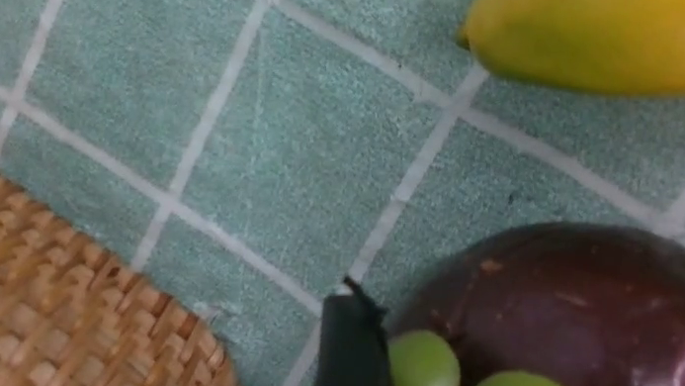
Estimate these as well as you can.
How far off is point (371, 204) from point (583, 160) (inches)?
1.5 inches.
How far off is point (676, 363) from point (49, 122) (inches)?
5.0 inches.
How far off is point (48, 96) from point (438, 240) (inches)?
3.4 inches.
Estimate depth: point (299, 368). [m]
0.181 meters.
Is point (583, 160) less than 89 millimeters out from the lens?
No.
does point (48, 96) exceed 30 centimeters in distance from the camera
No.
